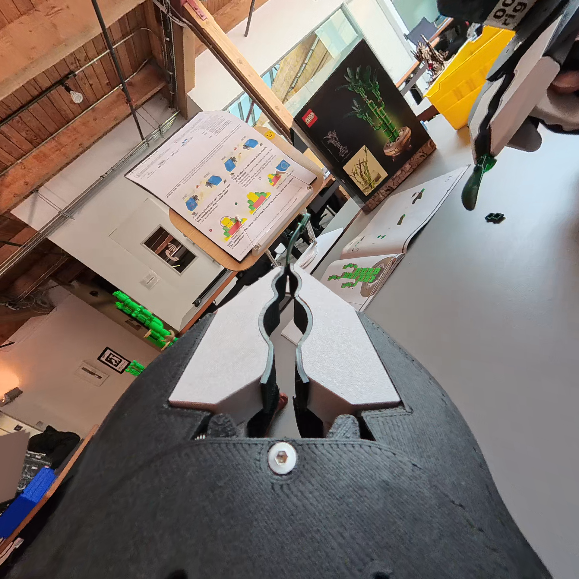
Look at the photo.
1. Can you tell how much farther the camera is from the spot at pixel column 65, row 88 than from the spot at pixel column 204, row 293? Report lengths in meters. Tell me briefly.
Just about 0.55 m.
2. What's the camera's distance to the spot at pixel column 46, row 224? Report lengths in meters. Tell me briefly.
Close to 3.44 m.
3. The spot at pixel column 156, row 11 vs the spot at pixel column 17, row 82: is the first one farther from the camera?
Yes
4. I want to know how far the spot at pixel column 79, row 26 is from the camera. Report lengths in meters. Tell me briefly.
Somewhere near 2.28 m.
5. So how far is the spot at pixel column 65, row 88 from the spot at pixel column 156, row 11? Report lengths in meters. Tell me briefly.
Best guess: 1.38 m.
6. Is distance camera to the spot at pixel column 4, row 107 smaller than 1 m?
No
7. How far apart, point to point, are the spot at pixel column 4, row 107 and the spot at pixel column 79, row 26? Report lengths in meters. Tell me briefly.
Approximately 1.18 m.
